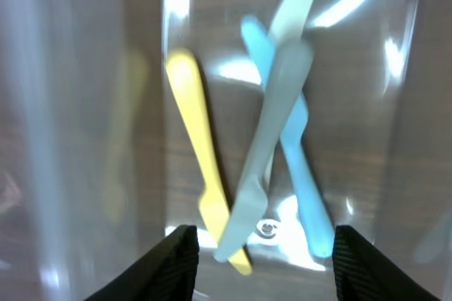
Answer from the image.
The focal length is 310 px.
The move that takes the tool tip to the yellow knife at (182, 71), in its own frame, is two inches left, one inch up and five inches forward.
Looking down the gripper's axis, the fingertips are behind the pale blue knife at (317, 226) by four inches.
